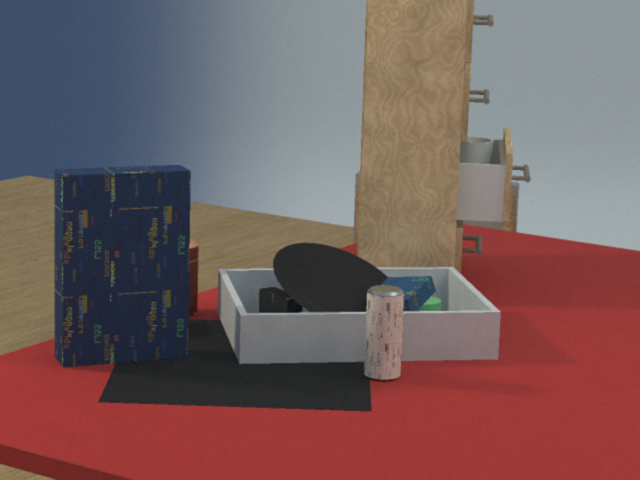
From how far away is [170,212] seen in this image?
2549 millimetres

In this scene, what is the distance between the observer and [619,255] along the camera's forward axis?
3.408 m

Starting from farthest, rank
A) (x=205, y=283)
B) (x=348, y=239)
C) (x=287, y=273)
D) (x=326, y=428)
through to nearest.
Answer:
(x=348, y=239) → (x=205, y=283) → (x=287, y=273) → (x=326, y=428)

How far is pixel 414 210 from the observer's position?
2945mm

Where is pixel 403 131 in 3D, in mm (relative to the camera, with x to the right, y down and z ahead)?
(141, -183, 2919)

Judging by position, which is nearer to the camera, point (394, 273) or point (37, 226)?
point (394, 273)

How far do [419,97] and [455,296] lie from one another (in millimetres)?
340

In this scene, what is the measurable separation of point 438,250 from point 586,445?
0.748m

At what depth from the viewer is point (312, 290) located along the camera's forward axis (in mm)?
2714

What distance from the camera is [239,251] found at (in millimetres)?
7364

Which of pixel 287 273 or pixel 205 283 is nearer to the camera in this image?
pixel 287 273

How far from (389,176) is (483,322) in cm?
40.3

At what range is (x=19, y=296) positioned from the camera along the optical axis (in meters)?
6.492

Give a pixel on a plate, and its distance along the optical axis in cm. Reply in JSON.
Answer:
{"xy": [325, 277], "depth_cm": 276.2}

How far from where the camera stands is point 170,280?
257.2 cm

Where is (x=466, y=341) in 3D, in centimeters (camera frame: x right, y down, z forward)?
(22.4, 15.5, 263.9)

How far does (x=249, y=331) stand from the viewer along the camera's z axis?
257.7 centimetres

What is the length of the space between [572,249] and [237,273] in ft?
2.871
